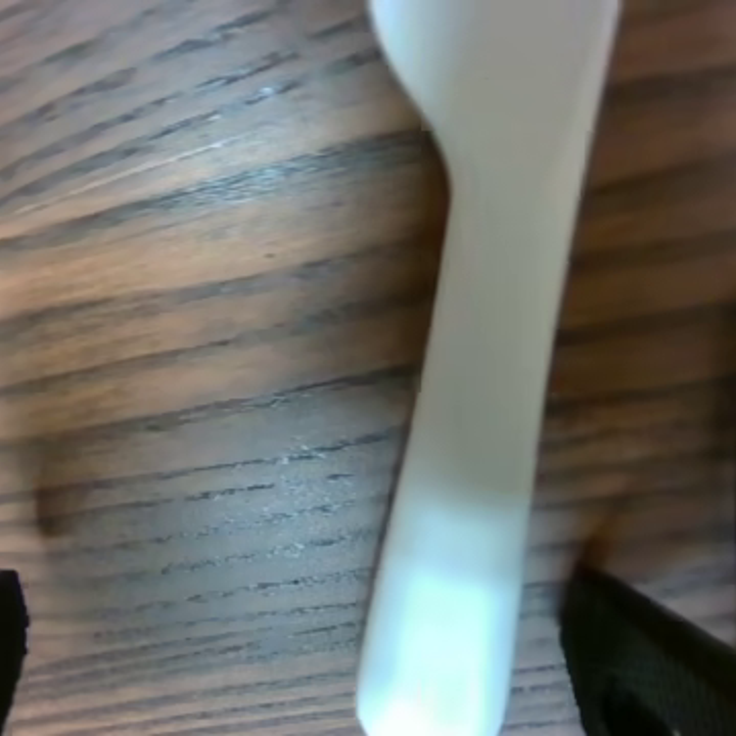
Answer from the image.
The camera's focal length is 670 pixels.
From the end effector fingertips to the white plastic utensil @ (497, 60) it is 7.5 centimeters.
